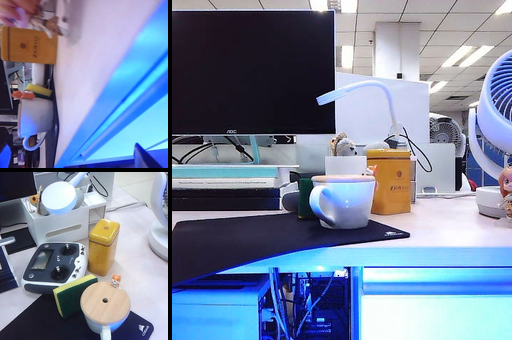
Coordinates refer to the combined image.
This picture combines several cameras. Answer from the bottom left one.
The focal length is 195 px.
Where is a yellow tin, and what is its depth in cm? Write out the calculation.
Location: (103, 251)
Edge pixels: (96, 274), (106, 219)
Apparent size = sqrt((106 - 96)^2 + (274 - 219)^2) = 56 px
Physical size: about 15.4 cm
Depth = focal length * physical size / apparent size = 195 * 15.4 / 56 = 53.6 cm
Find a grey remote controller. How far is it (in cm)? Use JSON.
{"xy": [56, 266], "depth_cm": 50.7}
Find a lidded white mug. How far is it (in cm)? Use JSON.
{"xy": [105, 304], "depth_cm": 39.8}
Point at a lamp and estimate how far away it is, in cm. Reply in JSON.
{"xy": [64, 197], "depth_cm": 36.5}
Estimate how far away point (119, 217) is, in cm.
77.0
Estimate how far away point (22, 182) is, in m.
0.472
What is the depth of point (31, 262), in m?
0.530
